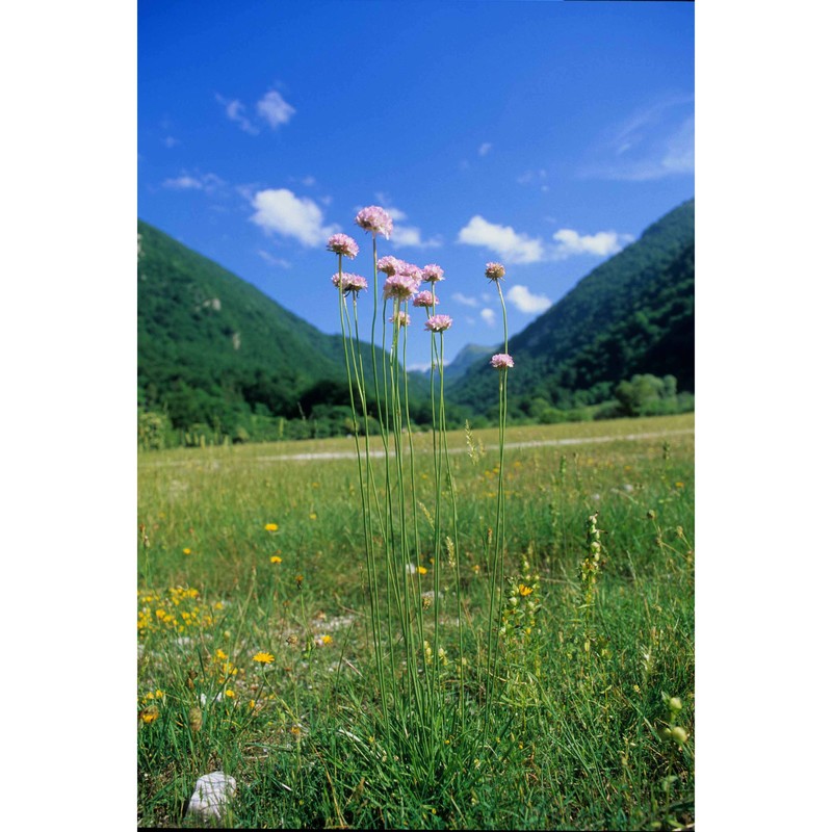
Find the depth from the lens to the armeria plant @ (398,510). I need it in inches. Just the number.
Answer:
25
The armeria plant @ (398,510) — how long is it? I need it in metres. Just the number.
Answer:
0.42
